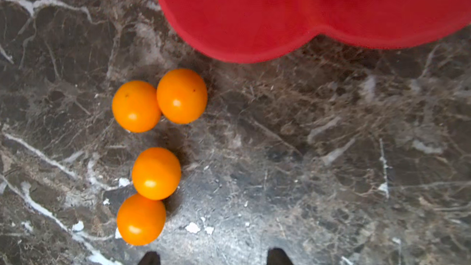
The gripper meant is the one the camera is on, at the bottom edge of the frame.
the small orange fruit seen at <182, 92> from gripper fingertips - 9 centimetres
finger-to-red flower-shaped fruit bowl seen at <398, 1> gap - 14 centimetres
